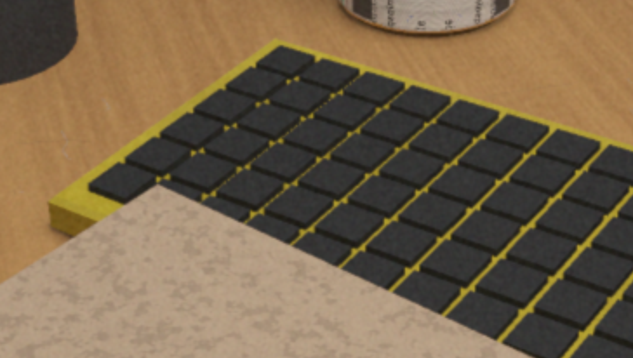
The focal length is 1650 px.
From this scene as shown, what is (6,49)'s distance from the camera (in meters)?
0.62

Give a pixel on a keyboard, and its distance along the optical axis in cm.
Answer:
(628, 282), 49.2 cm

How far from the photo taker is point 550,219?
0.52m

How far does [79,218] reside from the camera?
1.746 ft

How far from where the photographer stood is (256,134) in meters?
0.56

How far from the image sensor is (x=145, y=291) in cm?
43.7

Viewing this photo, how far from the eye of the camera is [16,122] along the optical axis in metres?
0.60

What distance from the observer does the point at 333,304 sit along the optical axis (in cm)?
43.0
